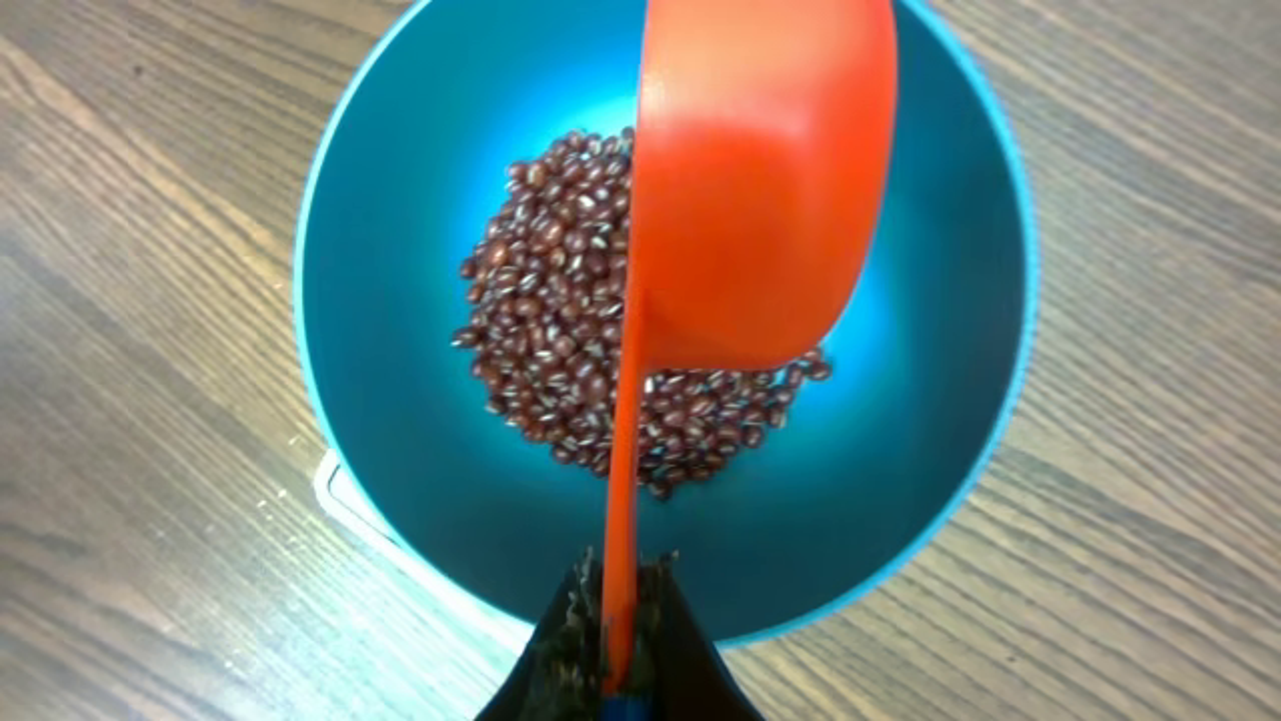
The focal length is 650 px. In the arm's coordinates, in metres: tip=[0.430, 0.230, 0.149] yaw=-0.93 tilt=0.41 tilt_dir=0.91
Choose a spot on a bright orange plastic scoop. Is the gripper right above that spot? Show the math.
Bright orange plastic scoop: at (767, 73)
Where the gripper would land: (675, 462)
Error right in the picture ≈ 0.017 m
Error up in the picture ≈ 0.073 m
Picture right, in the arm's axes = (cos(yaw), sin(yaw)) = (cos(-0.93), sin(-0.93)) = (0.598, -0.802)
Picture up, in the arm's axes = (-sin(yaw), cos(yaw)) = (0.802, 0.598)
Move = error right × picture right + error up × picture up = 0.017 × (0.598, -0.802) + 0.073 × (0.802, 0.598) = (0.069, 0.030) m
Target = tip + move = (0.430, 0.230) + (0.069, 0.030) = (0.499, 0.260) m
Distance to move = √(0.069² + 0.030²) = 0.075 m
Lined up (within 0.02 m)? 0.075 ≥ 0.02, so no
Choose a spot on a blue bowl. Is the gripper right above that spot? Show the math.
Blue bowl: at (491, 73)
Where the gripper would land: (675, 462)
Error right in the picture ≈ -0.049 m
Error up in the picture ≈ 0.109 m
Picture right, in the arm's axes = (cos(yaw), sin(yaw)) = (cos(-0.93), sin(-0.93)) = (0.598, -0.802)
Picture up, in the arm's axes = (-sin(yaw), cos(yaw)) = (0.802, 0.598)
Move = error right × picture right + error up × picture up = -0.049 × (0.598, -0.802) + 0.109 × (0.802, 0.598) = (0.058, 0.104) m
Target = tip + move = (0.430, 0.230) + (0.058, 0.104) = (0.488, 0.334) m
Distance to move = √(0.058² + 0.104²) = 0.119 m
Lined up (within 0.02 m)? 0.119 ≥ 0.02, so no
